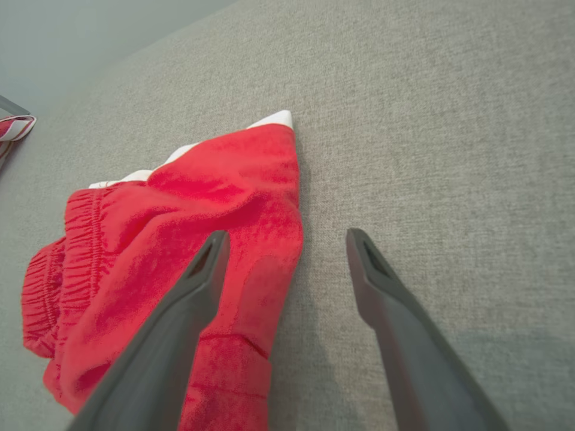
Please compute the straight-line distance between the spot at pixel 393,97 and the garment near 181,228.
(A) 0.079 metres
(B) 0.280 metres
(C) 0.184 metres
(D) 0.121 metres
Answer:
(D) 0.121 metres
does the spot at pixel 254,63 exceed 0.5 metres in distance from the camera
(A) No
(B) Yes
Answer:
(A) No
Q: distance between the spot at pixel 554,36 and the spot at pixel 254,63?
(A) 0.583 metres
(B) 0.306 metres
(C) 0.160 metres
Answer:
(C) 0.160 metres
